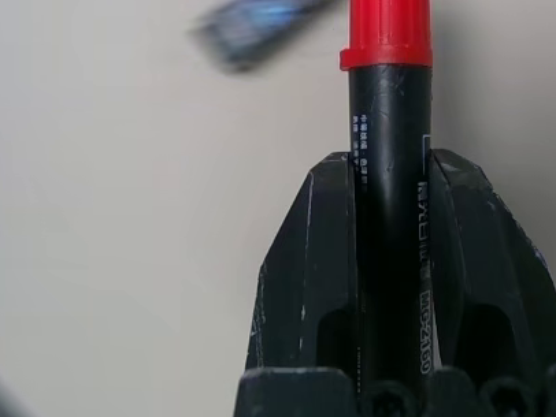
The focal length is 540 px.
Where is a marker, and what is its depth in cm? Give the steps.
Pixel: (388, 56)
Edge pixels: (351, 155), (427, 155)
Size in pixels = 427 − 351 = 76 px
True size ≈ 1.6 cm
Depth = focal length × true size / size in pixels = 540 × 1.6 / 76 = 11.4 cm
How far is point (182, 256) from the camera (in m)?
0.165
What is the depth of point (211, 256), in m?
0.165
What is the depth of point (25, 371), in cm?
16.2
